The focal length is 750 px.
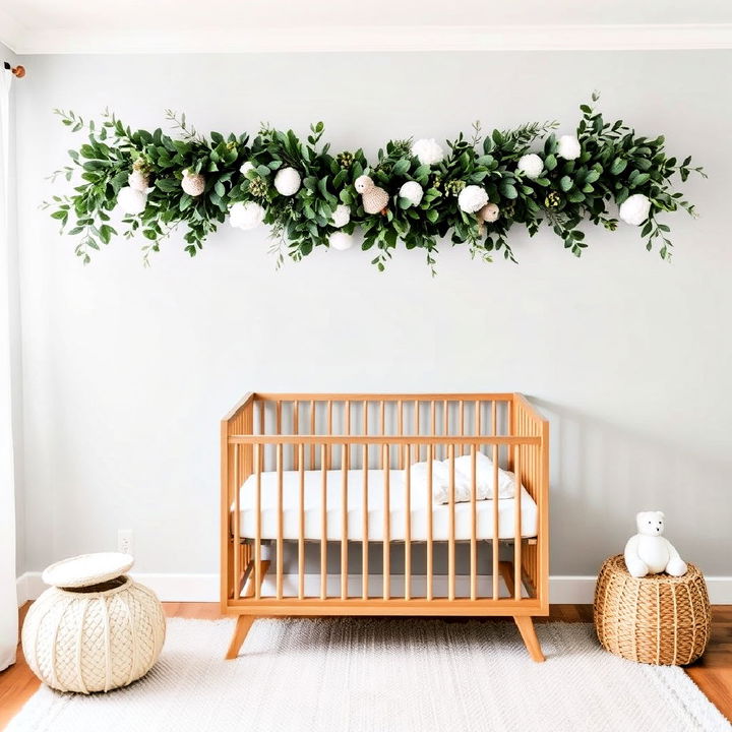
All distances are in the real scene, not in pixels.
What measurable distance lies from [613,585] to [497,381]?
0.87 metres

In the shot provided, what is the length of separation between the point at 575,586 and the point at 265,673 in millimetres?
1309

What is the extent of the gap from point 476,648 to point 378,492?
629 mm

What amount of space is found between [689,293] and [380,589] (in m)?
1.70

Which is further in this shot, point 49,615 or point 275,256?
point 275,256

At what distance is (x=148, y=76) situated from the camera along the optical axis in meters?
2.91

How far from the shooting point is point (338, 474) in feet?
9.51

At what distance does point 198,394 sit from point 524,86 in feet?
5.74

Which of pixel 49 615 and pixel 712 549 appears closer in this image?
pixel 49 615

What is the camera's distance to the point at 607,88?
2.88m

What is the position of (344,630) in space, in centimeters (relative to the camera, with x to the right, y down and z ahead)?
(-8, 97, 273)

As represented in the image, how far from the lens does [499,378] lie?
9.78 feet

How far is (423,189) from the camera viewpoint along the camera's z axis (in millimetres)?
2742

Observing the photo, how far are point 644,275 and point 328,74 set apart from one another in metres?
1.45

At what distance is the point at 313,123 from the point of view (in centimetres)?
290

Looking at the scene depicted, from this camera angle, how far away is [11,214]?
2916mm

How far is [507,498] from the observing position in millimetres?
2566

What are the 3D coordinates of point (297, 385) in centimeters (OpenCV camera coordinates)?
(-27, 8, 300)

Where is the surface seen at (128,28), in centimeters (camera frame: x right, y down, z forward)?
(-90, -128, 285)

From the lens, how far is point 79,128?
2904 millimetres

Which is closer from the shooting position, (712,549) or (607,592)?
(607,592)
